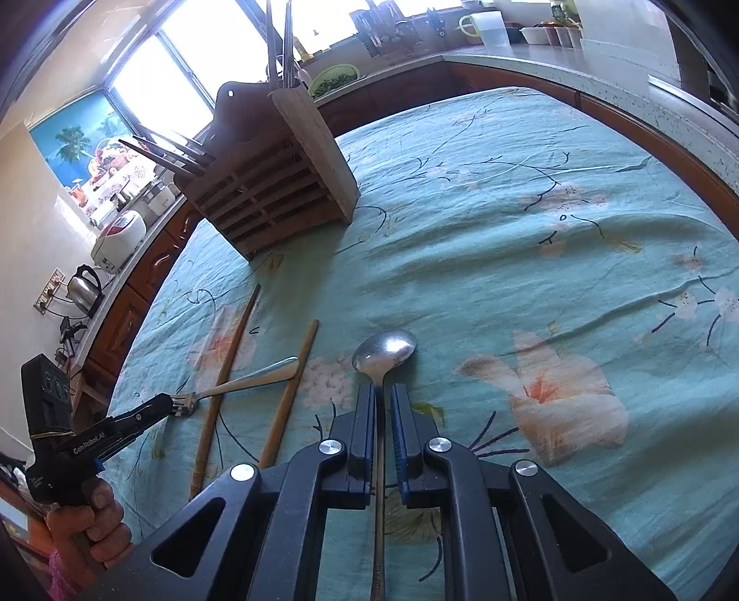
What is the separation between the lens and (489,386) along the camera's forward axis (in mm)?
115

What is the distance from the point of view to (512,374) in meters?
0.113

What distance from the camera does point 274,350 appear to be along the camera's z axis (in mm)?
190

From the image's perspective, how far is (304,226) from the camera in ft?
0.844

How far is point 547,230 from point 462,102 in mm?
362

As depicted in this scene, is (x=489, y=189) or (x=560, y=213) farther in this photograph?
(x=489, y=189)

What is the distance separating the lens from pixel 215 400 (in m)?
0.186

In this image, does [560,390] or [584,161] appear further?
[584,161]

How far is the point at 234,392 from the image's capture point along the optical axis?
184 mm

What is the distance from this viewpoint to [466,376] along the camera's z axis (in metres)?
0.123

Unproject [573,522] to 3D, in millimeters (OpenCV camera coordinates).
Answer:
(47, 49, 41)

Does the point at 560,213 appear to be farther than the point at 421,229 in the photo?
No

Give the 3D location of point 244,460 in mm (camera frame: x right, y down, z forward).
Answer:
(-81, 89, 146)

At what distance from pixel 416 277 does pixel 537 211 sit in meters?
0.097

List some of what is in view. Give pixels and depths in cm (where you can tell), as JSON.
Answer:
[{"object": "kettle", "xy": [86, 289]}, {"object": "fork", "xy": [259, 378], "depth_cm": 17.8}, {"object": "slatted wooden utensil holder", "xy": [273, 190], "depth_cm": 22.4}]

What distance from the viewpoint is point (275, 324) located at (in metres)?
0.207

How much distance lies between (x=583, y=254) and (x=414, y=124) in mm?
341

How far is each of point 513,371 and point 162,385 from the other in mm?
326
